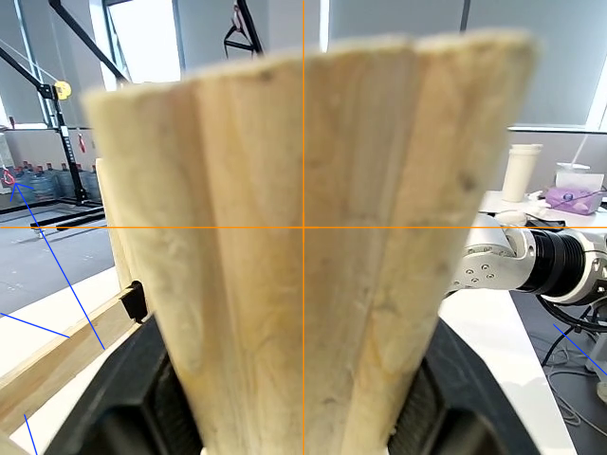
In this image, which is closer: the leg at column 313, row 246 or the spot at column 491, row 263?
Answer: The leg at column 313, row 246.
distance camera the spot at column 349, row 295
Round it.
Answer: 6 centimetres.
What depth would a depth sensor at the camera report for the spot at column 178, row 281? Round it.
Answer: 6 centimetres.
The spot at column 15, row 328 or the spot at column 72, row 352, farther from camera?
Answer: The spot at column 15, row 328.
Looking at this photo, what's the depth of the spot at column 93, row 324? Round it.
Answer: 21 centimetres.
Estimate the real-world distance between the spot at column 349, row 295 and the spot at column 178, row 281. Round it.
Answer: 4 centimetres.
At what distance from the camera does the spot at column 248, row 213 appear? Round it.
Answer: 6 centimetres.
